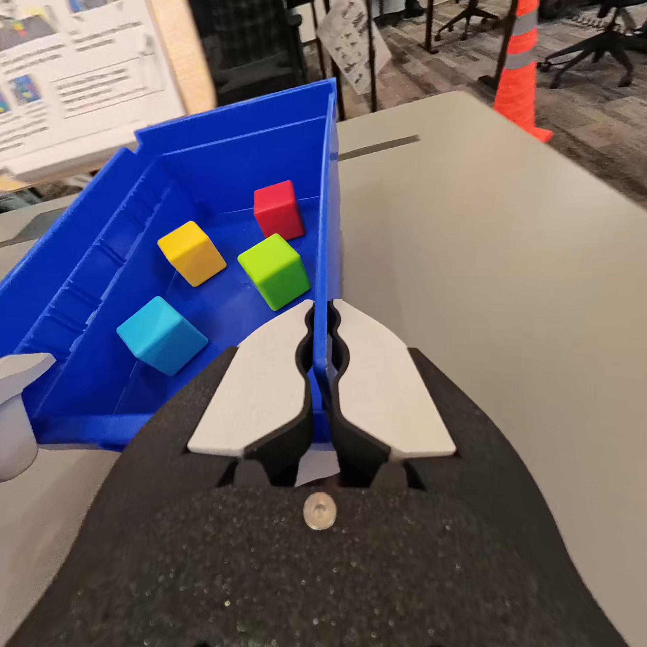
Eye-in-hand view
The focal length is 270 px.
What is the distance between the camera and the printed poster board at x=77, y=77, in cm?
30.6 cm.
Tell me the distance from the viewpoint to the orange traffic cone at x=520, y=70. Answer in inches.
49.2 in.
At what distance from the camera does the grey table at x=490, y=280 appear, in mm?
254 mm.
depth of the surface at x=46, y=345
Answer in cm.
18.4 cm.
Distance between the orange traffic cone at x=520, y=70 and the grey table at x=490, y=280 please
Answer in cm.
168.1 cm.
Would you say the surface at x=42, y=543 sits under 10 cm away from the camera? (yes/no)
No.
